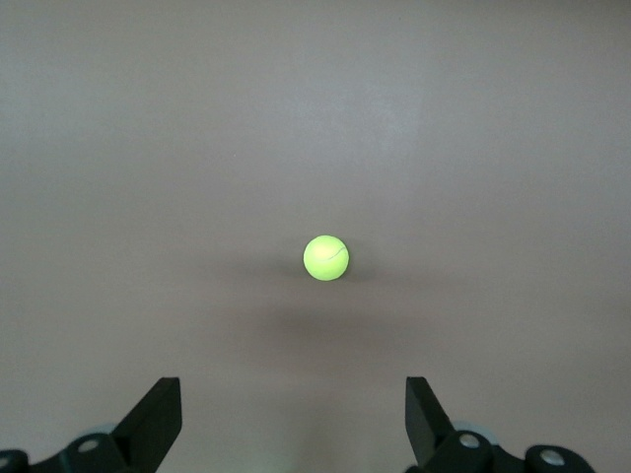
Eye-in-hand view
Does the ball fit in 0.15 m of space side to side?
yes
